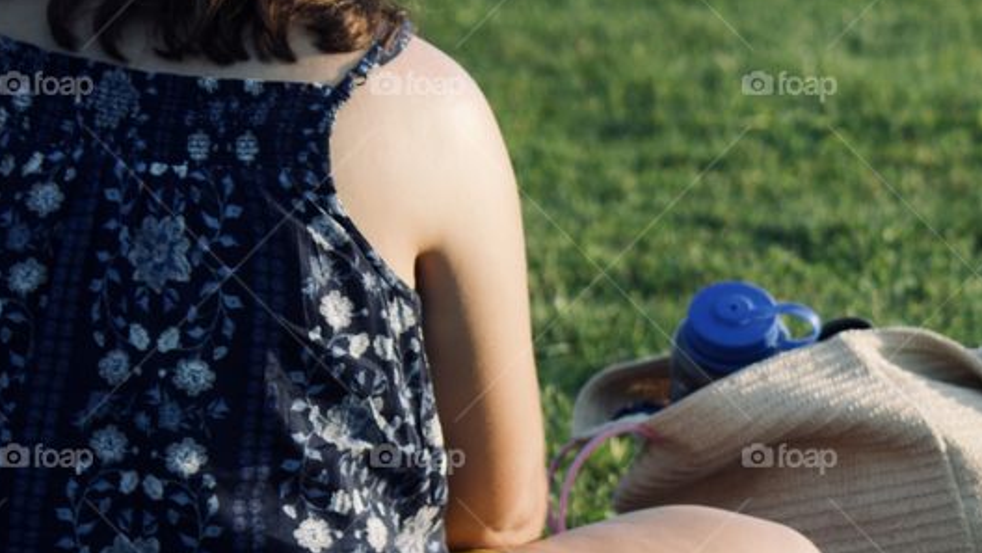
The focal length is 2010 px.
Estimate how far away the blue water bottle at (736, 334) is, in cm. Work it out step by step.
Edge pixels: (670, 378), (819, 316)
Real size ~ 29.0 cm
Size in pixels = sqrt((819 - 670)**2 + (378 - 316)**2) = 161 px
Distance from the camera = focal length * real size / size in pixels = 2010 * 29.0 / 161 = 362.0 cm
